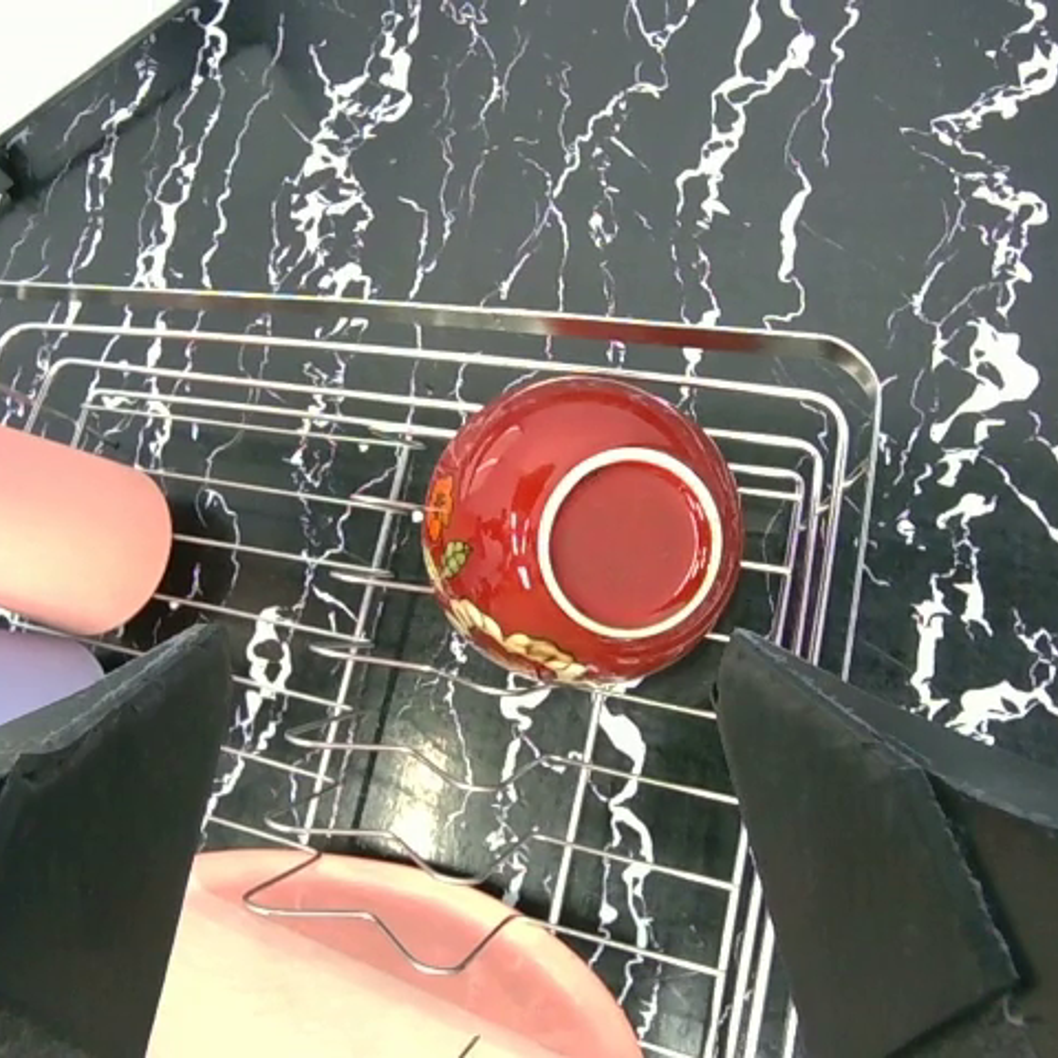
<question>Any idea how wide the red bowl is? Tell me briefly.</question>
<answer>Close to 4.2 inches.</answer>
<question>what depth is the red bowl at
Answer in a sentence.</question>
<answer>The red bowl sits about 10.4 inches away.</answer>
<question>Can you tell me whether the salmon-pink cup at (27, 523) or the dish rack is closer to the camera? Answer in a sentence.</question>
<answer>I'd say the salmon-pink cup.</answer>
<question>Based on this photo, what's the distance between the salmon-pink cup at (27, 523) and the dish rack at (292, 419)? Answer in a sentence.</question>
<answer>I'd say 5.8 inches.</answer>
